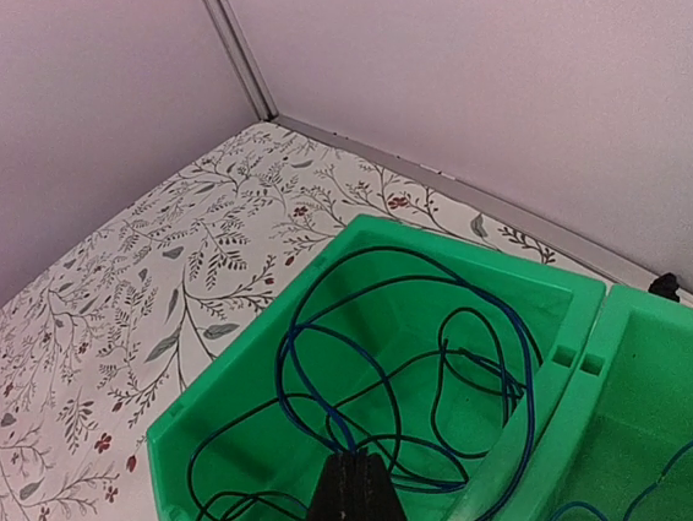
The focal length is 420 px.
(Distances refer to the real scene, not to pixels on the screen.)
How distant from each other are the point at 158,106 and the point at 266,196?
0.313 metres

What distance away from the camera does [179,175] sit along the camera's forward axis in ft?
1.858

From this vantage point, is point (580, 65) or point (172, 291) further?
point (172, 291)

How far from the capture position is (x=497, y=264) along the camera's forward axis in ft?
0.495

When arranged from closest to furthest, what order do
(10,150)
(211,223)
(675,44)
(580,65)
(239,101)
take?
(675,44), (580,65), (211,223), (10,150), (239,101)

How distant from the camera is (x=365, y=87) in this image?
0.397m

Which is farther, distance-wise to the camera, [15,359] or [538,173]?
[15,359]

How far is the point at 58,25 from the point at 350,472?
66.6 centimetres

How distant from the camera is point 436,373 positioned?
0.210 metres

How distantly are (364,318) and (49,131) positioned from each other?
1.902ft

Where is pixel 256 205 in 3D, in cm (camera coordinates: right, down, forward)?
(-9.2, -5.6, 41.7)

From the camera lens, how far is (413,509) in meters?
0.164

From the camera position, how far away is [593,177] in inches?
9.09

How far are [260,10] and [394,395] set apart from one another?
0.493 metres

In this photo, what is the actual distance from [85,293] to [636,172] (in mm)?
524

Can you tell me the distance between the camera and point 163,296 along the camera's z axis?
1.161 feet

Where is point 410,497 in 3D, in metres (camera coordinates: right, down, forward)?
(0.029, 0.108, 0.168)

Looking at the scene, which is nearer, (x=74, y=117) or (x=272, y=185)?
(x=272, y=185)

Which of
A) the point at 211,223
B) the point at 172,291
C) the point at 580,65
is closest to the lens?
the point at 580,65

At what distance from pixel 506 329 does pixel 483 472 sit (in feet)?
0.249

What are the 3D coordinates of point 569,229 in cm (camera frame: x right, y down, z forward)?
(16.5, -2.2, 27.8)

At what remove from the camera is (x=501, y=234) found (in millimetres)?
272

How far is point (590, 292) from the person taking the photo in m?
0.126
